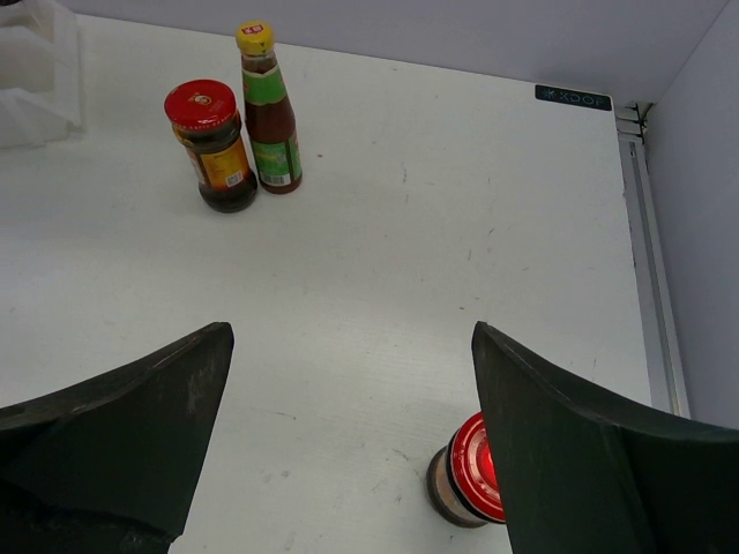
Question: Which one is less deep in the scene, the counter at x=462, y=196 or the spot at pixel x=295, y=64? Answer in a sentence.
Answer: The closer one is the counter at x=462, y=196.

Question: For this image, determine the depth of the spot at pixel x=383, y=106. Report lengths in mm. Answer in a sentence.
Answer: I'd say 628 millimeters.

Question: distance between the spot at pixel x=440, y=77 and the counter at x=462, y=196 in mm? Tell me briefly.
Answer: approx 226 millimeters

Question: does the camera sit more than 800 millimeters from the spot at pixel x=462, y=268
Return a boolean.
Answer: False

